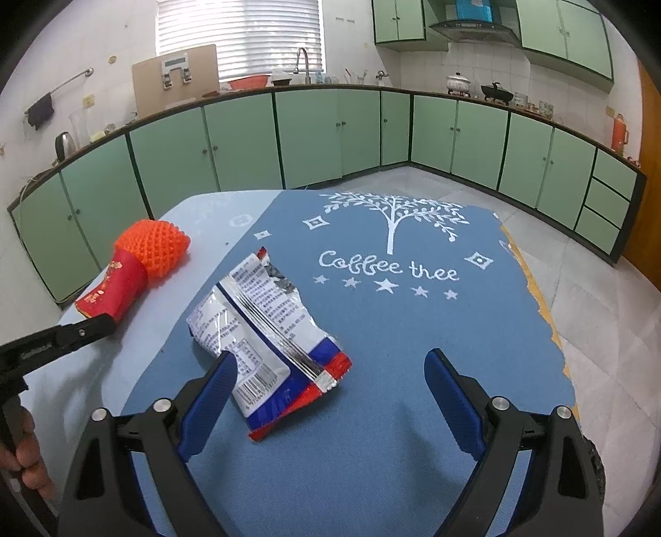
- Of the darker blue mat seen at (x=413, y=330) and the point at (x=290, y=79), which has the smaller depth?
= darker blue mat seen at (x=413, y=330)
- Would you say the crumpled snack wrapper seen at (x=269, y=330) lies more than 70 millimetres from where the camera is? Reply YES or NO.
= YES
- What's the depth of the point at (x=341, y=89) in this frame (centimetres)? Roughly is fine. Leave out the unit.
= 143
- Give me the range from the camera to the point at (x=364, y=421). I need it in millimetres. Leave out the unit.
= 128
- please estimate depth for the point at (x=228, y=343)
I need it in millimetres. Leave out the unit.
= 138
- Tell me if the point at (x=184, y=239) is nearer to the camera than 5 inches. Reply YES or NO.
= NO
